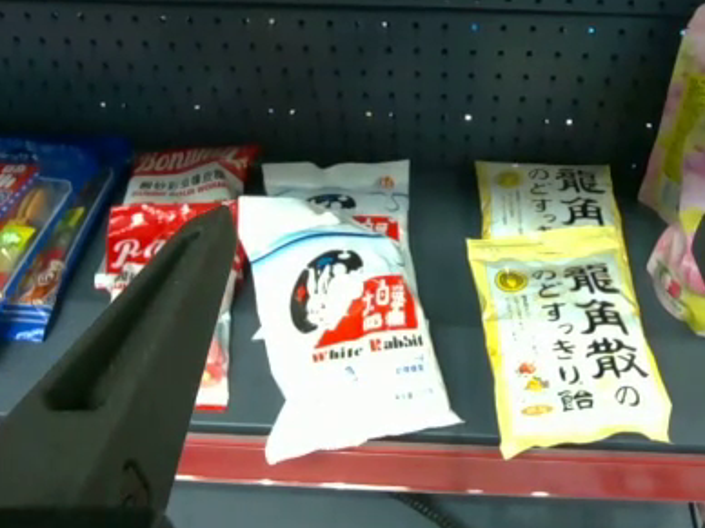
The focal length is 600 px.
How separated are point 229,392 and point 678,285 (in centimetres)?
32.2

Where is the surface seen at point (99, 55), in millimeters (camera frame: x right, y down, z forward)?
(-201, -167, 498)

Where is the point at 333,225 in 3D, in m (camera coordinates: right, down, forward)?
(-0.012, -0.026, 0.414)

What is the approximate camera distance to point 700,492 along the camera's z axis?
0.363 metres

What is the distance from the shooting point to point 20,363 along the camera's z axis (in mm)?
445

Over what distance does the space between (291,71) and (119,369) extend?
1.390 ft

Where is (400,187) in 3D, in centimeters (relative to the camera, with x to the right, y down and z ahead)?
(4.1, -6.4, 49.7)

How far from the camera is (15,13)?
1.575ft

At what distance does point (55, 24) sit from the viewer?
0.482m

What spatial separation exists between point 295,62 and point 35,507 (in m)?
0.443

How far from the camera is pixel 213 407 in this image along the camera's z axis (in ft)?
1.335

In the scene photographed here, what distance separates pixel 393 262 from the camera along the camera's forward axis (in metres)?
0.404

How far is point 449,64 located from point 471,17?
0.042m

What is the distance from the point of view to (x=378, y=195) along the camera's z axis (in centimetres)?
48.7

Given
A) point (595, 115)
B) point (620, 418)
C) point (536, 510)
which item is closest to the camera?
point (620, 418)

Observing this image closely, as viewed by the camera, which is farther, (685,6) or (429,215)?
(429,215)

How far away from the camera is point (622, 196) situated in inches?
18.90

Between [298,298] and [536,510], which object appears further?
[536,510]

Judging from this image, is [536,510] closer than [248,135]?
No

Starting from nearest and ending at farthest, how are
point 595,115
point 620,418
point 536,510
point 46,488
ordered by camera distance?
point 46,488, point 620,418, point 595,115, point 536,510

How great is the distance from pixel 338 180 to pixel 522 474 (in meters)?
0.270

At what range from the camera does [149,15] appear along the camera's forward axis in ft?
1.515

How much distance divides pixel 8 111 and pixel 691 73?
1.850 feet
